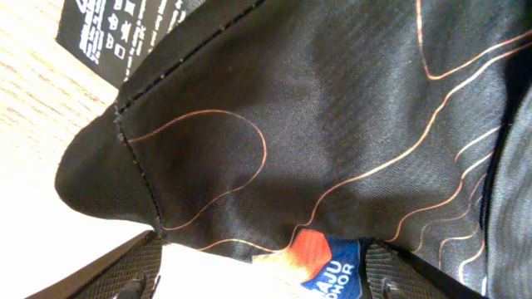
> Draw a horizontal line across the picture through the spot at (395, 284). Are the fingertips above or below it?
above
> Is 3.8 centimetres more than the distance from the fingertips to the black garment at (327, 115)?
no
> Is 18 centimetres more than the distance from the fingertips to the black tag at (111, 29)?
yes
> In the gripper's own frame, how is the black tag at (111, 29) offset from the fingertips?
4.0 centimetres to the left, 7.0 centimetres up and 0.6 centimetres forward
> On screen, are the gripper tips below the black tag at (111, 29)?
yes
